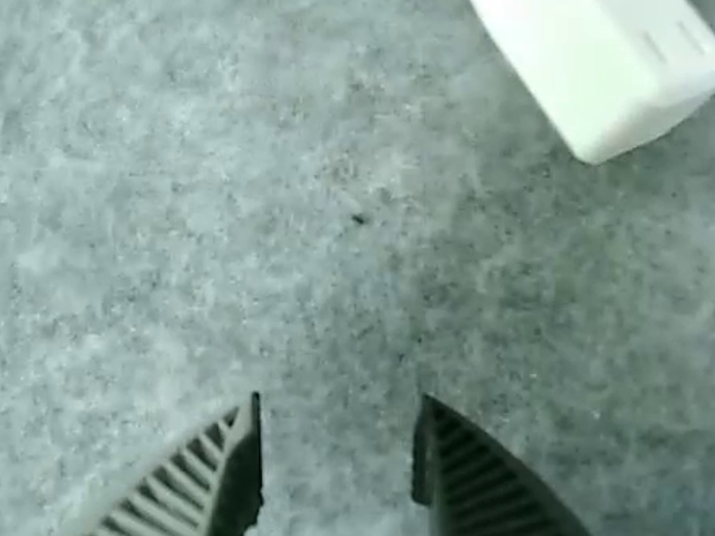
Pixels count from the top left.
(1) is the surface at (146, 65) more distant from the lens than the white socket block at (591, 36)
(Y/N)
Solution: Y
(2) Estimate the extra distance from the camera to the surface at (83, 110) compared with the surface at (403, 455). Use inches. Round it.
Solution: approximately 1 inch
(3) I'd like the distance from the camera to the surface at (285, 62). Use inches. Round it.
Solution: approximately 6 inches
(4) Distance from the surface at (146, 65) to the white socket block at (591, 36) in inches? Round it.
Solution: approximately 4 inches
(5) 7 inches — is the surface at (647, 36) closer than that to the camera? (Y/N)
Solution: Y
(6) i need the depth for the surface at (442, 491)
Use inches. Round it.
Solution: approximately 4 inches
